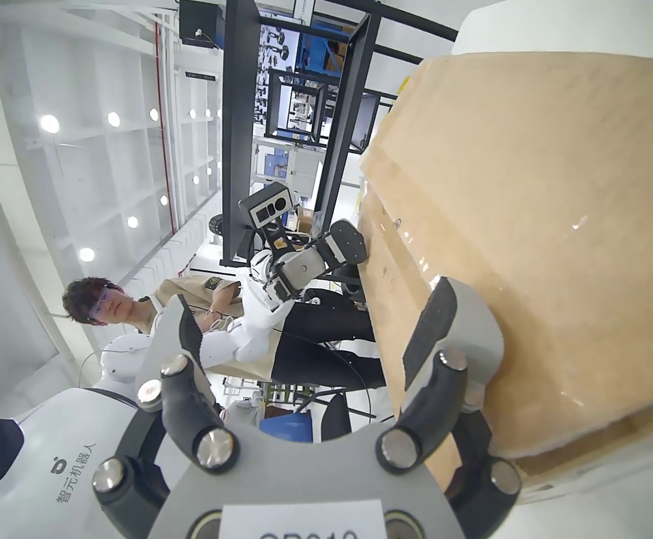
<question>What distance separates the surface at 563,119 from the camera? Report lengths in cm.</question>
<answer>about 9.4 cm</answer>
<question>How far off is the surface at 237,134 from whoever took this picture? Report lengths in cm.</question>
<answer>about 73.5 cm</answer>
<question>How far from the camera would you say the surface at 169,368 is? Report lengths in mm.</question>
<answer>about 74 mm</answer>
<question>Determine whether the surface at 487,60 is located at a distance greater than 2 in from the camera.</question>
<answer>yes</answer>
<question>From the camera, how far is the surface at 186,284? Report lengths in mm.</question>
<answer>about 981 mm</answer>
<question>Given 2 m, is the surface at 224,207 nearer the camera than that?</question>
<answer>yes</answer>
